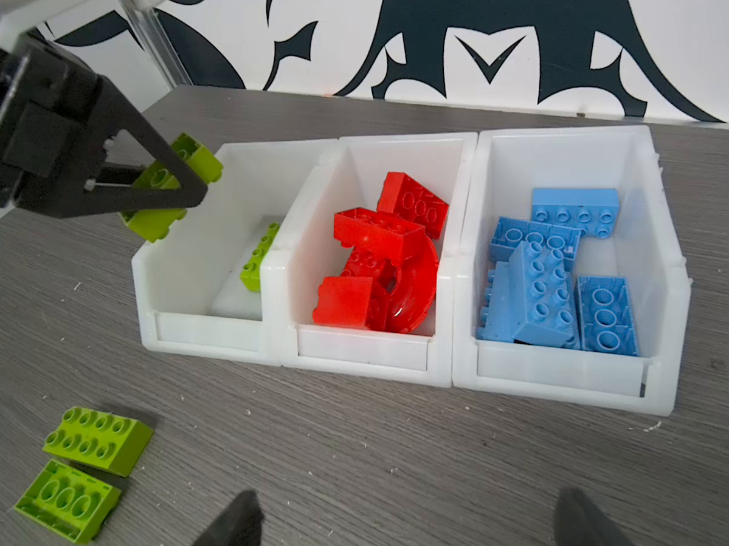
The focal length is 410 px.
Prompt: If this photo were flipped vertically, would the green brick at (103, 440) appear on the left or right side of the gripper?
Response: left

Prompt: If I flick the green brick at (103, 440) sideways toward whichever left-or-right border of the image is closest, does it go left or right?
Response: left

